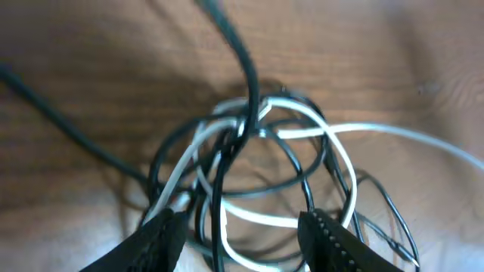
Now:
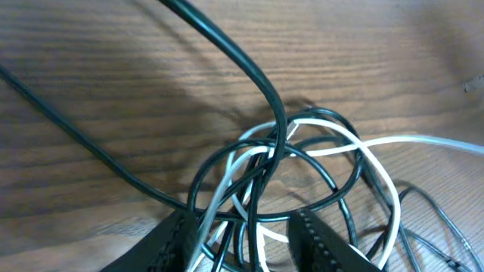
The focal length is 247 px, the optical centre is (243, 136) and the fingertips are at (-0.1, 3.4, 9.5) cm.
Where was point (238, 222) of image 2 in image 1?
[201, 197]
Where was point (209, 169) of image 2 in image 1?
[175, 142]
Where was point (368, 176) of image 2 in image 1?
[330, 162]
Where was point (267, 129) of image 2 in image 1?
[238, 107]
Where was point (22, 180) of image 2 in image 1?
out of view
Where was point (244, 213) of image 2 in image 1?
[208, 188]
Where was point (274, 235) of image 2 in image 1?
[235, 212]
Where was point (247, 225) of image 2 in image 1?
[211, 202]
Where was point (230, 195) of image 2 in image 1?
[195, 170]
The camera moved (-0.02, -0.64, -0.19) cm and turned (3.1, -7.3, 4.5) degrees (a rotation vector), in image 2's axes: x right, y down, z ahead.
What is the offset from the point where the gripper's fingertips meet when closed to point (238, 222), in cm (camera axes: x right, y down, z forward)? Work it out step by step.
Same point in image 1: (201, 197)
Lens distortion: small
Corrected for the turn = (201, 197) rotated by (-3.1, 7.3, -4.5) degrees = (238, 212)
Shift in y = 212 - 222 = -10 px
Pixels from centre = 212 - 136 = 76 px
Depth = (focal length * move down - pixels from centre * move ahead) / shift = (247 * (-0.64) - 76 * (-0.19)) / (-10) = (-158.08 - (-14.44)) / (-10) = -143.64 / (-10) = 14.4 cm
Right of the camera = (x - centre x) * depth / focal length = (238 - 243) * 14.4 / 247 = -0.3 cm
Down from the camera = (y - centre y) * depth / focal length = (222 - 136) * 14.4 / 247 = 5.0 cm
From the fingertips = (right, down, depth) - fingertips = (-0.3, 5.0, 14.4) - (-0.1, 3.4, 9.5) = (-0.2, 1.6, 4.9) cm
Between the fingers? no
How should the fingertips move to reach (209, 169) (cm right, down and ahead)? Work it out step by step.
Same point in image 1: (175, 142)
Lens distortion: small
Corrected for the turn = (175, 142) rotated by (-3.1, 7.3, -4.5) degrees = (209, 159)
Shift in y = 159 - 169 = -10 px
Pixels from centre = 159 - 136 = 23 px
Depth = (focal length * move down - pixels from centre * move ahead) / shift = (247 * (-0.64) - 23 * (-0.19)) / (-10) = (-158.08 - (-4.37)) / (-10) = -153.71 / (-10) = 15.4 cm
Right of the camera = (x - centre x) * depth / focal length = (209 - 243) * 15.4 / 247 = -2.1 cm
Down from the camera = (y - centre y) * depth / focal length = (169 - 136) * 15.4 / 247 = 2.1 cm
From the fingertips = (right, down, depth) - fingertips = (-2.1, 2.1, 15.4) - (-0.1, 3.4, 9.5) = (-2.0, -1.3, 5.9) cm
Between the fingers? no
